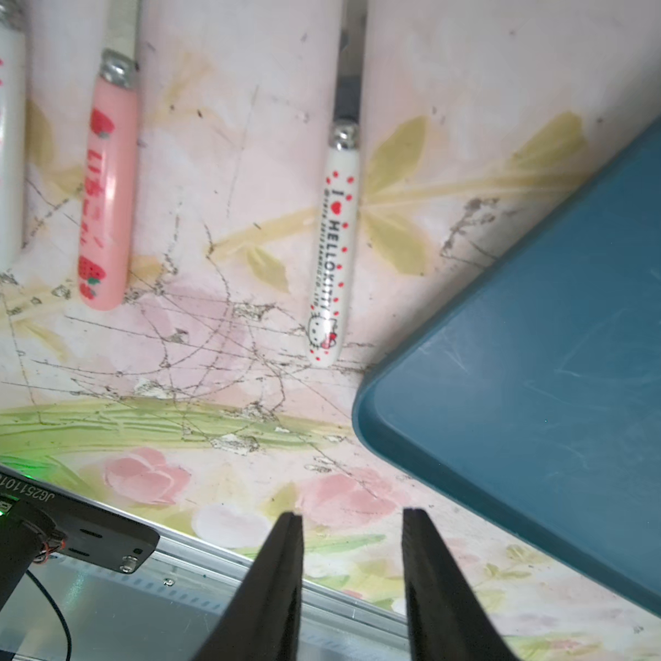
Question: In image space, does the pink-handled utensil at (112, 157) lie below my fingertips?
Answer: No.

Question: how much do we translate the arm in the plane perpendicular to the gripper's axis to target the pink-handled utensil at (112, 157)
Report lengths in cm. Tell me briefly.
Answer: It needs 7.1 centimeters left and 8.0 centimeters up.

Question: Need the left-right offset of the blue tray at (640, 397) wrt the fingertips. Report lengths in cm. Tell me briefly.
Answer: About 11.9 centimeters right.

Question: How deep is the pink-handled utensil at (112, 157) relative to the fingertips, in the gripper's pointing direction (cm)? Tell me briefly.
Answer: 5.5 centimeters from the fingertips.

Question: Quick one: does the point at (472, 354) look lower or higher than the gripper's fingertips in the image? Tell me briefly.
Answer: The point at (472, 354) is higher in the image.

